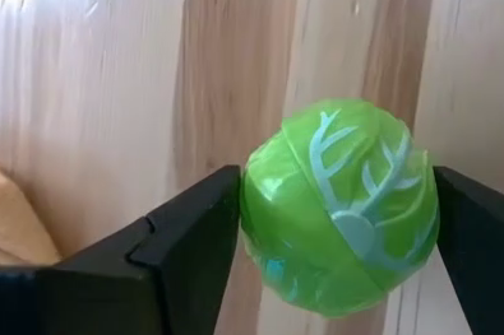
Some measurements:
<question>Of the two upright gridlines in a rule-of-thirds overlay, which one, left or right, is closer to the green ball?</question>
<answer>Right.</answer>
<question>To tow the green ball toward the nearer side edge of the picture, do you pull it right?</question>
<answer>Yes.</answer>
